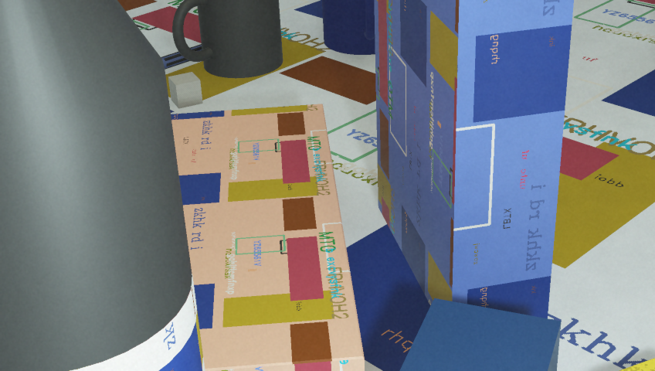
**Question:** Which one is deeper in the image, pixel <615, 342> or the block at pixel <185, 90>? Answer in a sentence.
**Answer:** In terms of distance to the camera, between the block at pixel <185, 90> and pixel <615, 342> the larger belongs to the block at pixel <185, 90>.

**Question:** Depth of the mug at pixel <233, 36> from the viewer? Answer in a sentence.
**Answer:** Looking through the camera, the mug at pixel <233, 36> is about 34.6 inches away.

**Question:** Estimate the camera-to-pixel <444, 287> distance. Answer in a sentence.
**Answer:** The range from the camera to pixel <444, 287> is 21.2 inches.

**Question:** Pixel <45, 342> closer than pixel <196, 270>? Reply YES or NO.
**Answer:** YES

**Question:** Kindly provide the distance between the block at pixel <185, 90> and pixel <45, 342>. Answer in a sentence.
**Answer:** The segment joining the block at pixel <185, 90> and pixel <45, 342> has a length of 22.4 inches.

